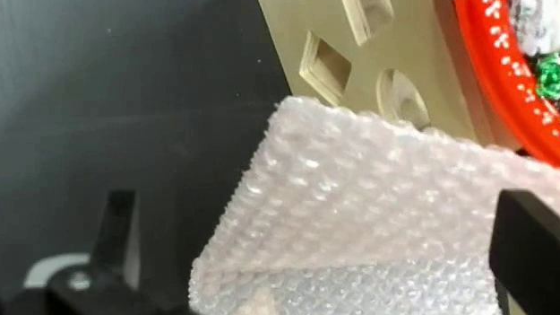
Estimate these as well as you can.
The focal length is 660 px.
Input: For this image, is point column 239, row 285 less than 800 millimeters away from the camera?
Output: Yes.
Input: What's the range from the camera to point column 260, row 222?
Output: The distance between the lens and point column 260, row 222 is 26.5 centimeters.
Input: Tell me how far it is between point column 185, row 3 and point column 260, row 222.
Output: The Euclidean distance from point column 185, row 3 to point column 260, row 222 measures 16.6 centimeters.
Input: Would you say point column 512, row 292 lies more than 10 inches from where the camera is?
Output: No.
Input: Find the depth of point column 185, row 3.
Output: The camera sees point column 185, row 3 at a depth of 37.5 centimeters.
